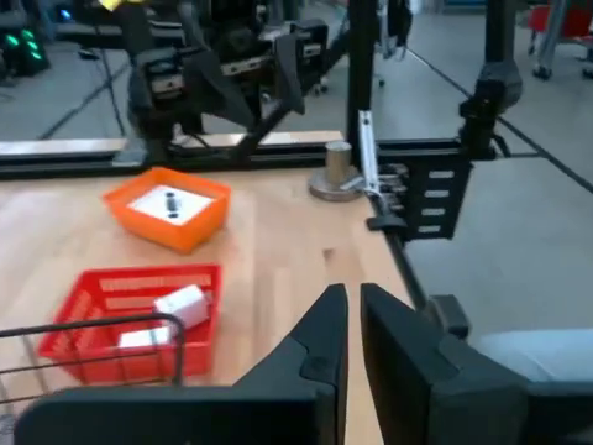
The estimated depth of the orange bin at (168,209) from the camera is 0.58 m.
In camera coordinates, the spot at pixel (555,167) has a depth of 2.62 m.
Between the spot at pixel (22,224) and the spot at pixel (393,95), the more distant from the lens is the spot at pixel (393,95).
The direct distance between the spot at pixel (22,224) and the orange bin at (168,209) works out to 0.23 m.
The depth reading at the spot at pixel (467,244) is 1.95 m.
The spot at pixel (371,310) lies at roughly 0.09 m from the camera.
